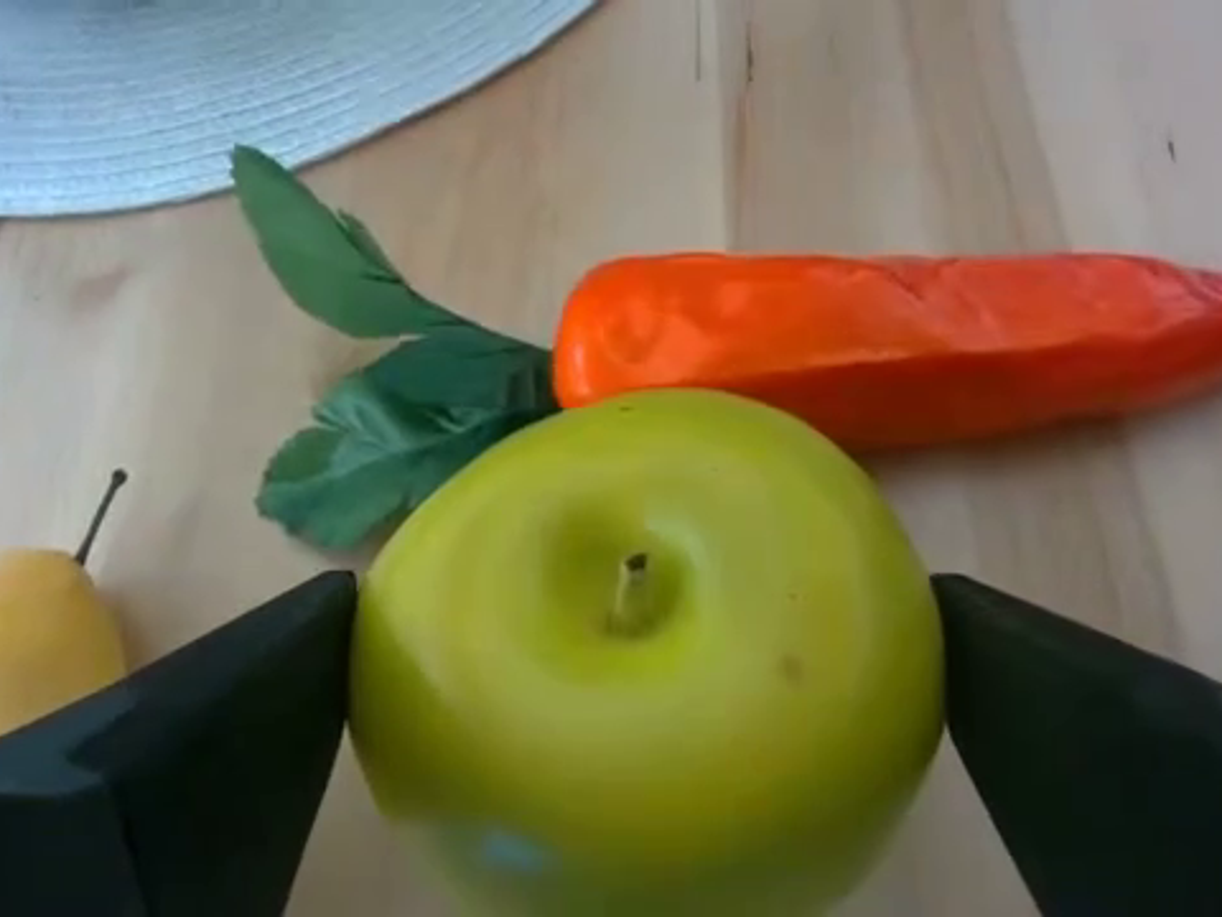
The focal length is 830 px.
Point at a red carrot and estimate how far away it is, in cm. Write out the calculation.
Pixel: (920, 345)
Opposite edges: (941, 258), (941, 444)
Span in the image = 444 − 258 = 186 px
Real span ≈ 3.5 cm
Depth = focal length × real span / span in the image = 830 × 3.5 / 186 = 15.6 cm
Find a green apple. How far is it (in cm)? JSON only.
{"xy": [637, 635], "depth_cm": 8.9}
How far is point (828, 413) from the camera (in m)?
0.153
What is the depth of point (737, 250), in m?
0.196
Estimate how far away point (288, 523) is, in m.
0.169
